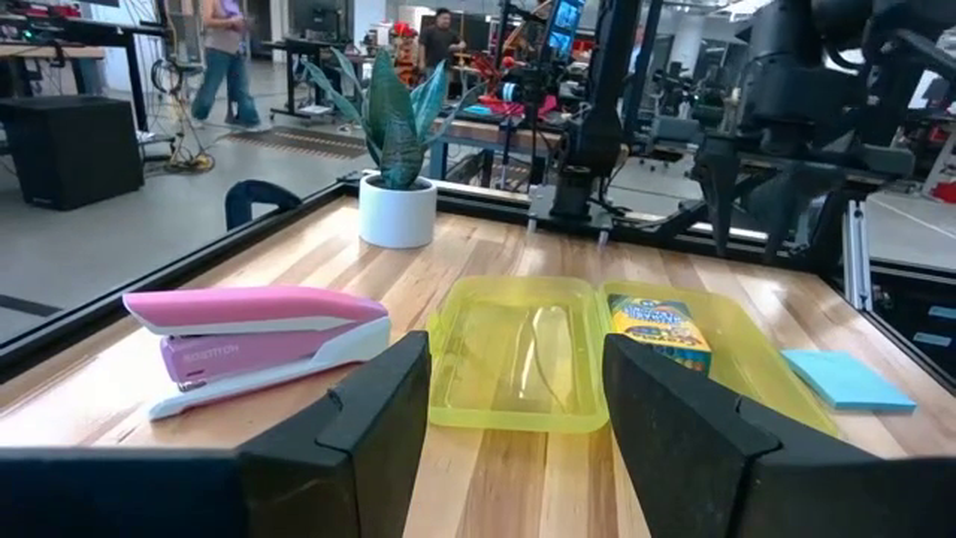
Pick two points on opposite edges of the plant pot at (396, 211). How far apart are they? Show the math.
True size ≈ 9.5 cm
Edges: (360, 209), (436, 214)
Apparent size = sqrt((436 - 360)^2 + (214 - 209)^2) = 76 px
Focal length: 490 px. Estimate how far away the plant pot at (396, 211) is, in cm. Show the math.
Depth = focal length * true size / apparent size = 490 * 9.5 / 76 = 61.2 cm
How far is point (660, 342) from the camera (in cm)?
37.4
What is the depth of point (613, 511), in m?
0.279
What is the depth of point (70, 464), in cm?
3.5
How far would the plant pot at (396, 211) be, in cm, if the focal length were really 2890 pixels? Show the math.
Depth = focal length * true size / apparent size = 2890 * 9.5 / 76 = 361.2 cm
